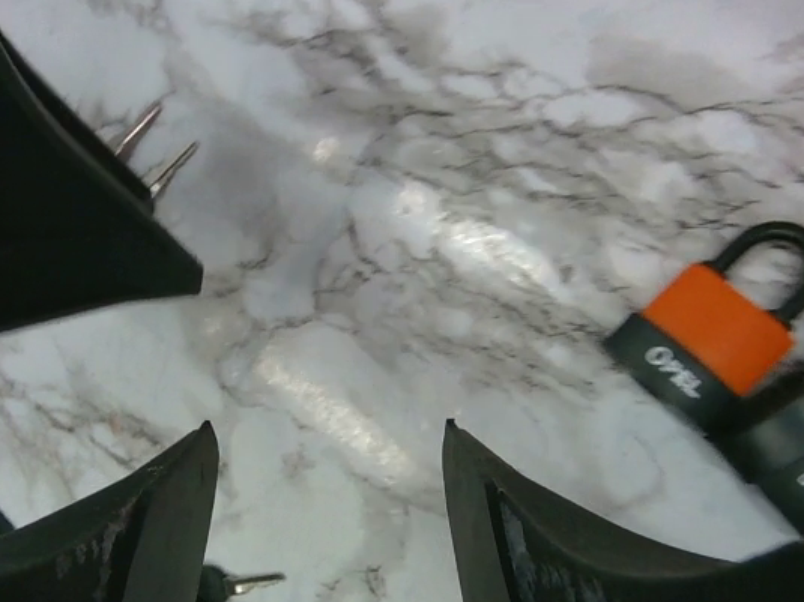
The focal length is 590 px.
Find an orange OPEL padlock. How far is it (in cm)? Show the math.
Location: (701, 346)
Edges: (688, 269), (776, 363)
Size in the image = √((776 − 688)² + (363 − 269)²) = 129 px
True size ≈ 4.1 cm
Depth = focal length × true size / size in the image = 590 × 4.1 / 129 = 18.8 cm
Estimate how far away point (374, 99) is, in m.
0.254
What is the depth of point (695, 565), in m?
0.064
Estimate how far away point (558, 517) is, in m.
0.088
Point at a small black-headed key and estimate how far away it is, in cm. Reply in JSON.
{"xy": [220, 586], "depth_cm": 28.2}
